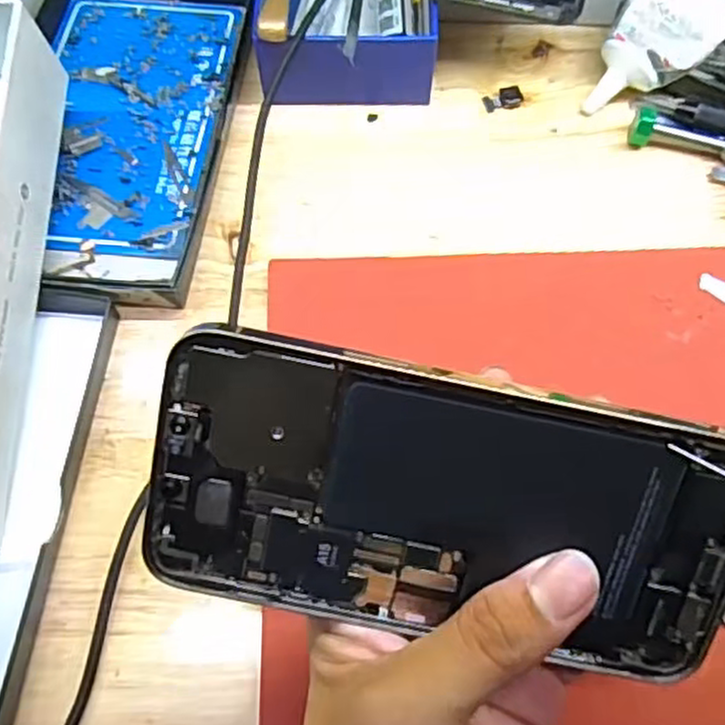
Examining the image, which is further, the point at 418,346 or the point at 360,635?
the point at 418,346

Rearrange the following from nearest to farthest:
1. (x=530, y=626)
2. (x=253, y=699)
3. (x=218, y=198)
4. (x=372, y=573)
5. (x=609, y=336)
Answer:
(x=530, y=626) < (x=372, y=573) < (x=253, y=699) < (x=609, y=336) < (x=218, y=198)

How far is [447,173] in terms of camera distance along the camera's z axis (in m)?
0.33

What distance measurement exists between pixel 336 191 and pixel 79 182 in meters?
0.11

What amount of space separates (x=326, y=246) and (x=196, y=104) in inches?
3.80

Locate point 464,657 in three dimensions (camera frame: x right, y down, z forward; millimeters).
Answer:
(25, 72, 183)

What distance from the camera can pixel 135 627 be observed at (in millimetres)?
263

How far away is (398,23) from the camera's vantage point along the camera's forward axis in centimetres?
33.8

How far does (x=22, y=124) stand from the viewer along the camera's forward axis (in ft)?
0.89

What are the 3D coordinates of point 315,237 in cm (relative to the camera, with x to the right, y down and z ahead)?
(-2.1, -5.5, 31.7)

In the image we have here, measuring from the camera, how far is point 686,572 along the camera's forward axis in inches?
7.89

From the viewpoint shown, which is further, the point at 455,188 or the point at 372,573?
the point at 455,188

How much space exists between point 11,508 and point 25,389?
0.143 feet

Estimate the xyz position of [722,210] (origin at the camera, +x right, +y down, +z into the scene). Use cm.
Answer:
(16.3, -6.9, 32.3)

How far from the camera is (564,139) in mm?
338

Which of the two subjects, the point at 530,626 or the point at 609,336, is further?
the point at 609,336

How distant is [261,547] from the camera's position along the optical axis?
0.673 feet

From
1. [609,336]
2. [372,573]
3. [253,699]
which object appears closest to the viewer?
[372,573]

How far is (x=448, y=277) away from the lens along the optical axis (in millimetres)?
312

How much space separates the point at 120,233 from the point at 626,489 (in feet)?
0.74

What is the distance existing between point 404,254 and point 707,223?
136 millimetres

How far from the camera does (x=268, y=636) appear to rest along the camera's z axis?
0.835 ft

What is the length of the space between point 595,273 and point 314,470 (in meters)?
0.17
